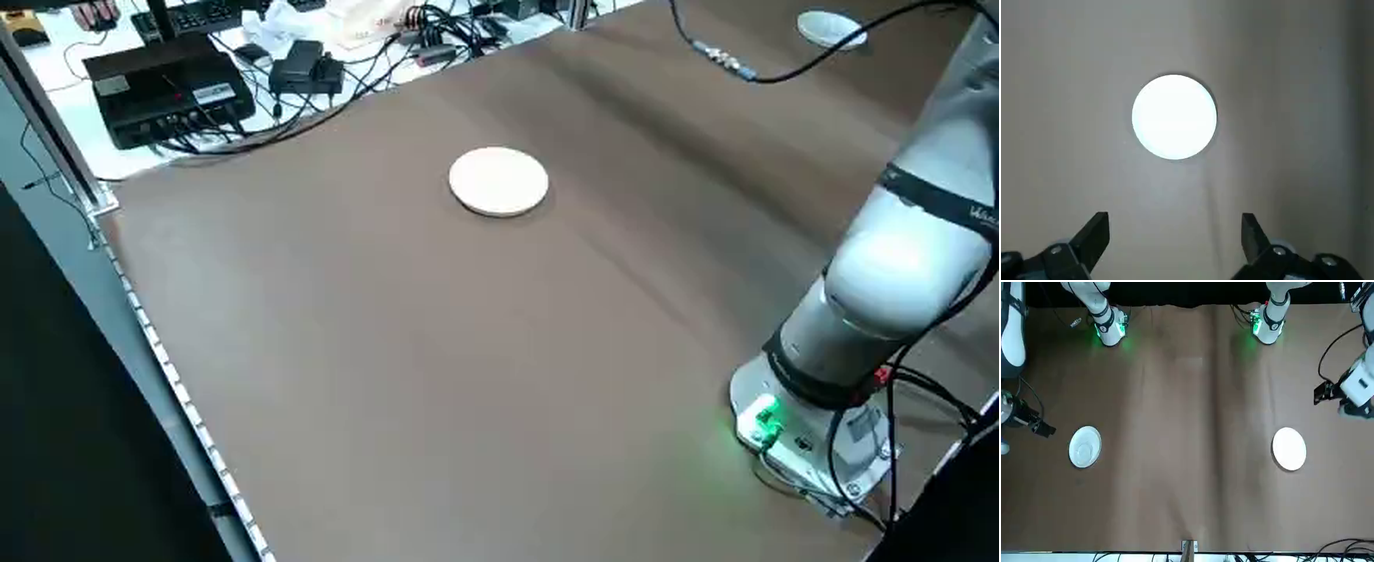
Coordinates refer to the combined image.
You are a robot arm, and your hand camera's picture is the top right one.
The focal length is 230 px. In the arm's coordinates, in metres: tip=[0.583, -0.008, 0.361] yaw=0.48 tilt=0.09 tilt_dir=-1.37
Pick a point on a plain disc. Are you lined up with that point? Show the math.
Plain disc: pixel (1174, 117)
Going straight down, the gripper lands at: (1191, 131)
Error right in the image ≈ -0.037 m
Error up in the image ≈ 0.033 m
Image right, in the arm's axes = (cos(yaw), sin(yaw)) = (cos(0.48), sin(0.48)) = (0.887, 0.462)
Image up, in the arm's axes = (-sin(yaw), cos(yaw)) = (-0.462, 0.887)
Move = error right × image right + error up × image up = -0.037 × (0.887, 0.462) + 0.033 × (-0.462, 0.887) = (-0.048, 0.012) m
Target = tip + move = (0.583, -0.008) + (-0.048, 0.012) = (0.535, 0.004) m
Distance to move = √((-0.048)² + 0.012²) = 0.049 m
Lined up (within 0.02 m)? 0.049 ≥ 0.02, so no
